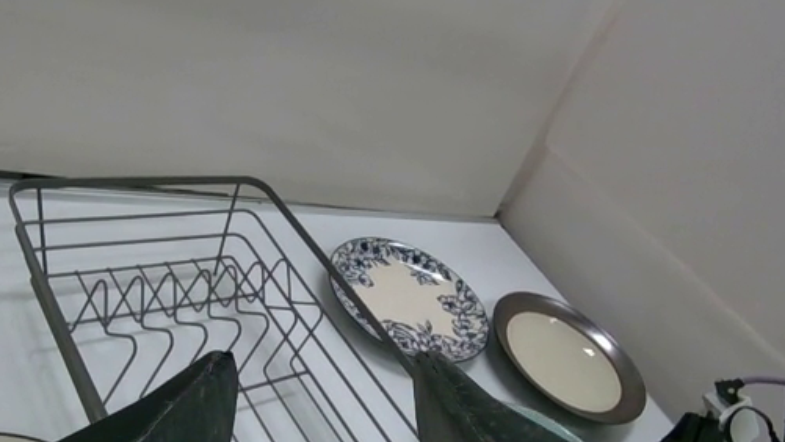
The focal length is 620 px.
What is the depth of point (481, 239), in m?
0.997
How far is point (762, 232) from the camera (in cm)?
75.7
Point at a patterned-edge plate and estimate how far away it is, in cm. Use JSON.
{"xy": [416, 297], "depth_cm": 78.5}
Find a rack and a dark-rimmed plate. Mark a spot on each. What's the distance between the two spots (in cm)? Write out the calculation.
Rack: pixel (159, 273), depth ≈ 64.5 cm
Dark-rimmed plate: pixel (563, 351), depth ≈ 81.6 cm
Gap in the image plane ≈ 49.7 cm
Depth gap = 81.6 - 64.5 = 17.1 cm
Total distance = sqrt(gap in the image plane^2 + depth gap^2) = sqrt(49.7^2 + 17.1^2) = 52.6 cm
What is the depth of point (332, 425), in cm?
58.0
